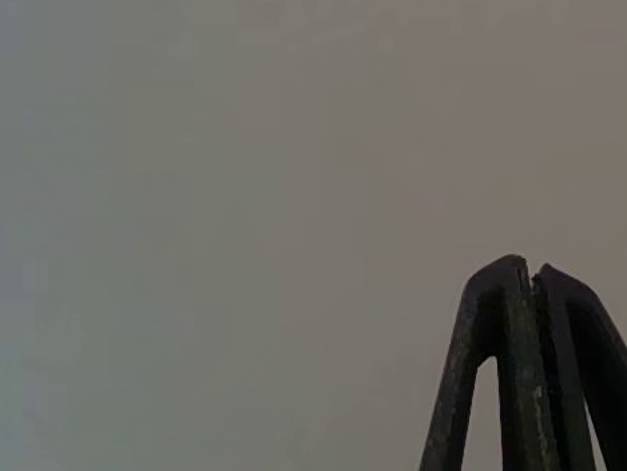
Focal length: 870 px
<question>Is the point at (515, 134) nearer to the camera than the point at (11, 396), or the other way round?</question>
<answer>The point at (515, 134)</answer>
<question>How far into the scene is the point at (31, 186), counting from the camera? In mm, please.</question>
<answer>Approx. 561 mm</answer>
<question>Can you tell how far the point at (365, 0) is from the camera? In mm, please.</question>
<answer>Approx. 456 mm</answer>
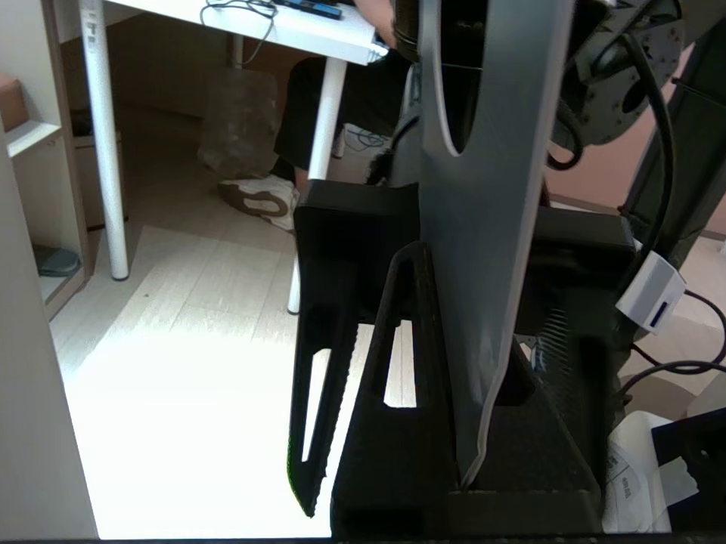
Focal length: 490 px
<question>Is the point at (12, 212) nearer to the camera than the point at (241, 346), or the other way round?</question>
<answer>The point at (12, 212)</answer>
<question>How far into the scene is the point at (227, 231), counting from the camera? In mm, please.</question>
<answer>Approx. 1599 mm</answer>
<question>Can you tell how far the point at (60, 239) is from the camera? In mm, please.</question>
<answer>Approx. 1224 mm</answer>
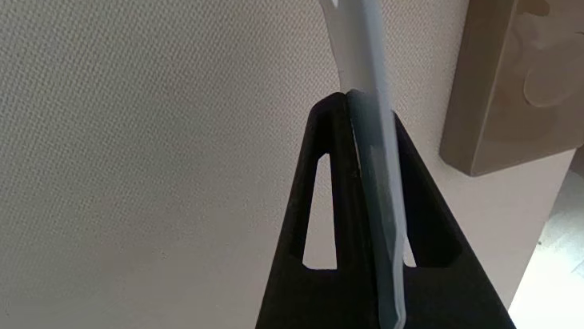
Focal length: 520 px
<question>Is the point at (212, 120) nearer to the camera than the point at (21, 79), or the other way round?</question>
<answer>The point at (21, 79)</answer>
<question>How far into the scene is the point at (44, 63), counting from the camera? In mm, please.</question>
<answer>Approx. 138 mm</answer>
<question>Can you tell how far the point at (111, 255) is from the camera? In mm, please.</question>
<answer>Approx. 191 mm</answer>
